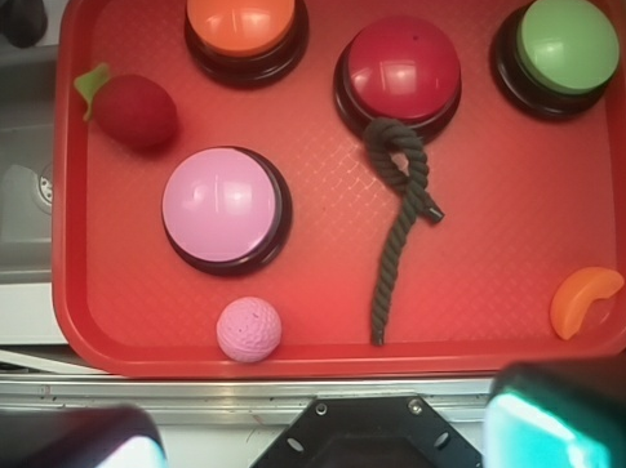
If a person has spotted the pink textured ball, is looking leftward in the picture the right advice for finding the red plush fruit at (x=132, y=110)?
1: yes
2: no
1: yes
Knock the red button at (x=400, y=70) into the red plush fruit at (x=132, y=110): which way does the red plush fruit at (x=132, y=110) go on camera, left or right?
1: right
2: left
2: left
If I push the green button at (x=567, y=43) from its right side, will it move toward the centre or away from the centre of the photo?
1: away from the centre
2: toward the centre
2: toward the centre
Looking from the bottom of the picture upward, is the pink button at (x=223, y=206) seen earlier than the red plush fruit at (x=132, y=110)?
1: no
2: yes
2: yes
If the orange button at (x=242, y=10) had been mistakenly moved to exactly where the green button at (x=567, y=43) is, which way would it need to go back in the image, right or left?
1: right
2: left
2: left
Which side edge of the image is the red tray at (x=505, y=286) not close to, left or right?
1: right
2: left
2: left
